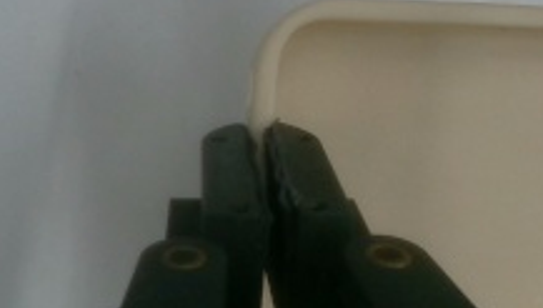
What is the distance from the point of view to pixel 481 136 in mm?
124

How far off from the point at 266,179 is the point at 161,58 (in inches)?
3.89

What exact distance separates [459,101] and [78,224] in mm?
106

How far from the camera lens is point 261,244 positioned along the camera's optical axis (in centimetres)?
7.6

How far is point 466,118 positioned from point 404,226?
0.027 metres

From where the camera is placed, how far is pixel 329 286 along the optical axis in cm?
7.8

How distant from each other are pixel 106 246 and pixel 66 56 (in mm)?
59

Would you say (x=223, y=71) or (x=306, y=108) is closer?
(x=306, y=108)

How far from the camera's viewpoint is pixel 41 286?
0.146 m

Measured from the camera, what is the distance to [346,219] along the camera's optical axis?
2.98 inches

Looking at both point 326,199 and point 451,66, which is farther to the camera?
point 451,66

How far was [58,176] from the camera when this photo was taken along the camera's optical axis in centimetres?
15.3

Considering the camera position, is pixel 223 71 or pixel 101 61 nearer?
pixel 101 61

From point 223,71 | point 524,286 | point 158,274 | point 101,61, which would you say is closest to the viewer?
point 158,274

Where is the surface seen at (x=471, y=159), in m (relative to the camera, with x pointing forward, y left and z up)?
(0.126, -0.043, -0.001)

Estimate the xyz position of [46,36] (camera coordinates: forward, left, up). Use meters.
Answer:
(0.155, 0.068, 0.035)

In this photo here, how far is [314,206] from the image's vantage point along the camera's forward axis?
0.077 metres

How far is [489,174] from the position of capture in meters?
0.128

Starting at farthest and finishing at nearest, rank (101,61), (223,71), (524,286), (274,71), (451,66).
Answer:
(223,71), (101,61), (524,286), (451,66), (274,71)

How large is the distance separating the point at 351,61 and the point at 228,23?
8.9cm

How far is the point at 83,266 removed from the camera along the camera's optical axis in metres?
0.153

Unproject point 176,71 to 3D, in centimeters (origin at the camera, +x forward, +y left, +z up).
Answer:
(17.7, 3.2, 2.7)
